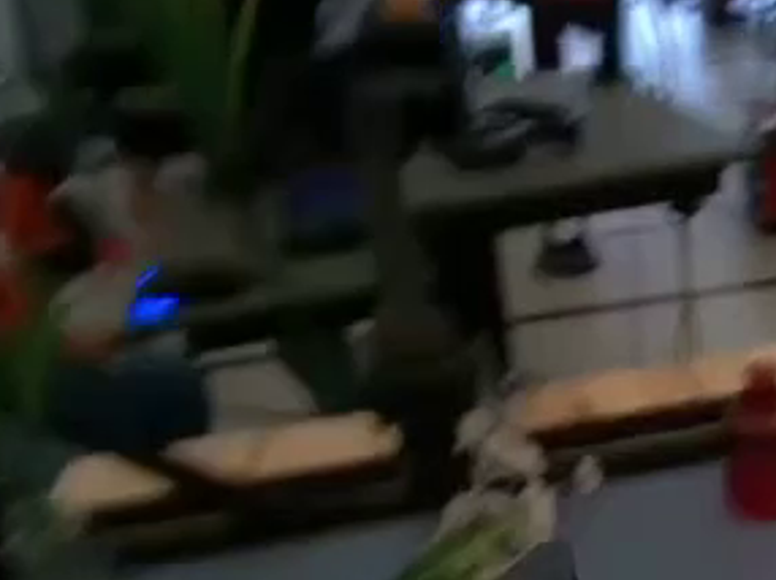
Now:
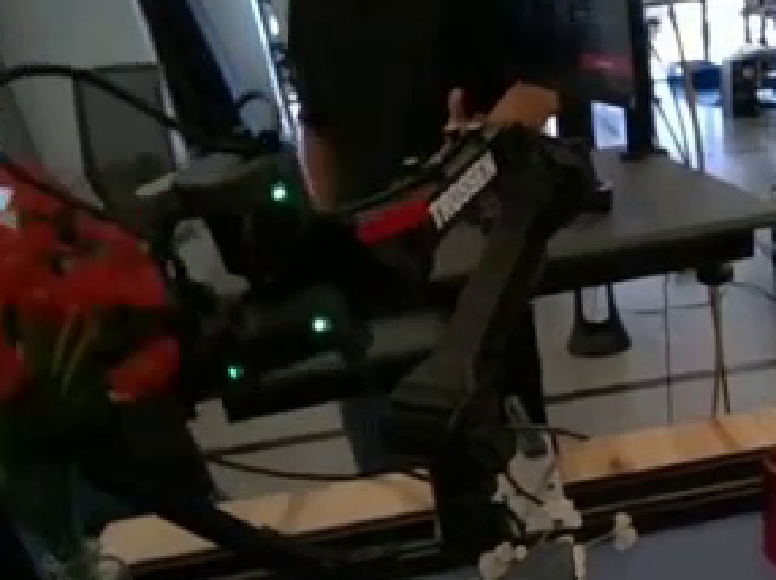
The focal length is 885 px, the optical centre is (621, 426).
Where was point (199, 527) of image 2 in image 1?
[161, 466]
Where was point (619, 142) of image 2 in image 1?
[591, 61]
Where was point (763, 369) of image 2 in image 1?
[732, 294]
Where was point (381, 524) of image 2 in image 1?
[343, 469]
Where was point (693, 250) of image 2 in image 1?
[660, 185]
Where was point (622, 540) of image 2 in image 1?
[587, 485]
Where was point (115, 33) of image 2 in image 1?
out of view
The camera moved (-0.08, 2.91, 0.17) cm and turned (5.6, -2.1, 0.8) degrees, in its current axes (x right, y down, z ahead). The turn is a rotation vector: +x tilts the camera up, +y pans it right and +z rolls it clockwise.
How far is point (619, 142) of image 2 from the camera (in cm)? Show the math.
Same point in image 1: (591, 61)
Lens distortion: small
Corrected for the turn = (591, 61) rotated by (-5.6, 2.1, -0.8) degrees = (620, 159)
Shift in y = 159 − 142 = 17 px
Pixels from centre = 159 − 426 = -267 px
Depth = (focal length × move down − pixels from centre × move ahead) ÷ shift = (885 × 2.91 − (-267) × 0.17) ÷ 17 = (2575.35 − (-45.39)) ÷ 17 = 2620.74 ÷ 17 = 154.2 cm
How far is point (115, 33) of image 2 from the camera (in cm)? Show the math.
Same point in image 1: out of view, so can't triangulate
Depth by eye ≈ 465.1 cm
